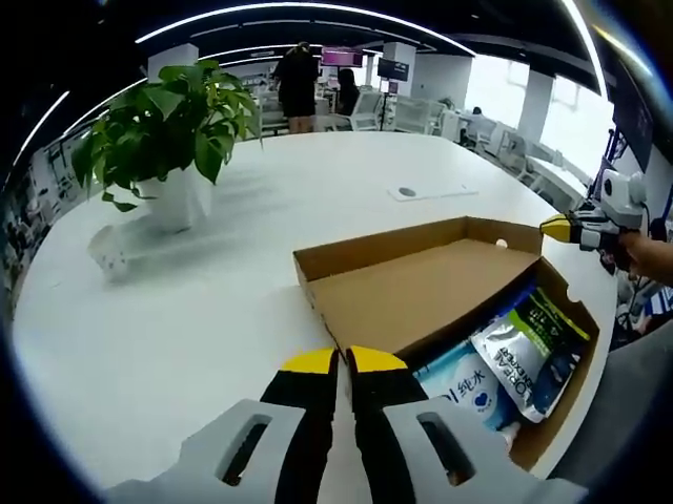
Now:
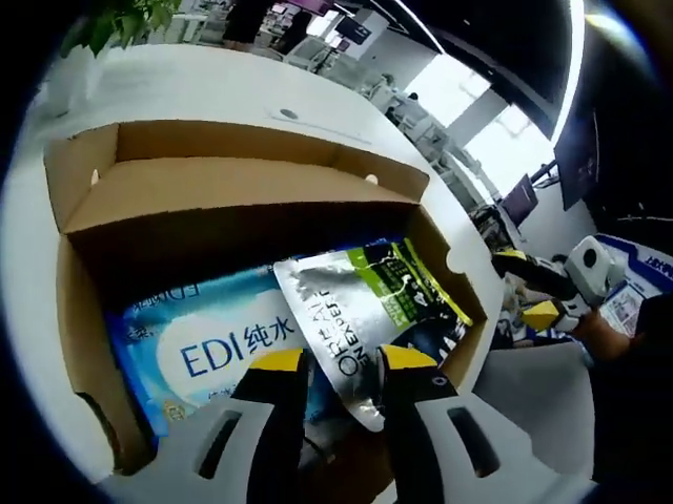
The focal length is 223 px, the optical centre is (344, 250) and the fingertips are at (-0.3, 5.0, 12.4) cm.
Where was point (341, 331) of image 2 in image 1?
[515, 368]
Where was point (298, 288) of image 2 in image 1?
[488, 349]
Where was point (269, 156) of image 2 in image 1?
[422, 248]
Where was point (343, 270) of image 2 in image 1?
[507, 329]
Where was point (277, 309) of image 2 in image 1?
[473, 366]
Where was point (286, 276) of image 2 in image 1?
[479, 344]
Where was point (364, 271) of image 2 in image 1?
[519, 325]
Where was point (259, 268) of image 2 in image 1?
[460, 343]
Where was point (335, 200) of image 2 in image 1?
[497, 290]
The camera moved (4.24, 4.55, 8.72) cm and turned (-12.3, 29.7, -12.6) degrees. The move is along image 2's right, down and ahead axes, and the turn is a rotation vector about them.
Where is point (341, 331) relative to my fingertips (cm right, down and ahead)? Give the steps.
In image 1: (515, 368)
Lens distortion: too large to triangulate
Estimated depth ≈ 12.7 cm
Right of the camera ≈ -0.1 cm
Down from the camera ≈ 4.9 cm
From the fingertips = (right, down, depth) − fingertips = (-0.1, 4.9, 12.7) − (-0.3, 5.0, 12.4) = (0.2, -0.1, 0.3) cm
Would the fingertips close on that exact spot? yes
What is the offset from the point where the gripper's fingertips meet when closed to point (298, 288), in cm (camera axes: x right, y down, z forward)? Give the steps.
In image 1: (488, 349)
Lens distortion: too large to triangulate
Estimated depth ≈ 13.3 cm
Right of the camera = (x − centre x) × depth ÷ focal length = (298 − 344) × 13.3 ÷ 223 = -2.7 cm
Down from the camera = (y − centre y) × depth ÷ focal length = (288 − 250) × 13.3 ÷ 223 = 2.3 cm
From the fingertips = (right, down, depth) − fingertips = (-2.7, 2.3, 13.3) − (-0.3, 5.0, 12.4) = (-2.4, -2.7, 0.9) cm
Would the fingertips close on that exact spot? no
